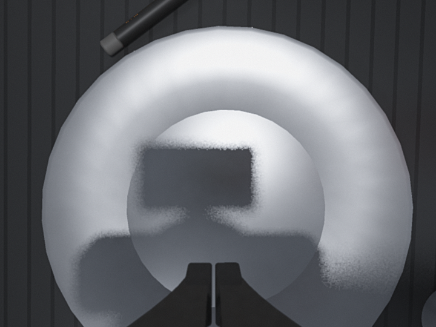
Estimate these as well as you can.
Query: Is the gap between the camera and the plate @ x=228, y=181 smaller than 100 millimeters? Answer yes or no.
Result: No
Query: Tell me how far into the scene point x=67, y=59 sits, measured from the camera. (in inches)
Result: 8.3
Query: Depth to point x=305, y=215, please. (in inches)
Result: 8.2
